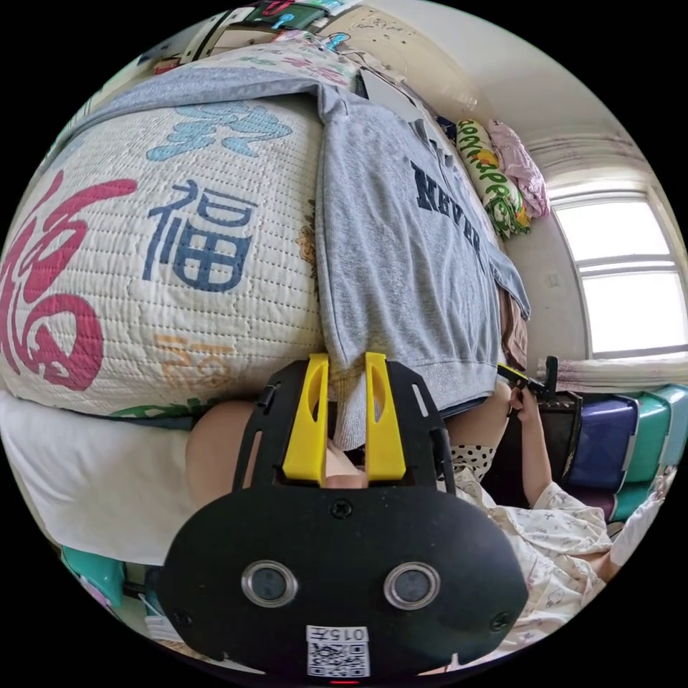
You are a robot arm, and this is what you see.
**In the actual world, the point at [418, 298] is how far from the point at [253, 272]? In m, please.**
Best guess: 0.217 m.

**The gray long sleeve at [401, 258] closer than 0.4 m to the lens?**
yes

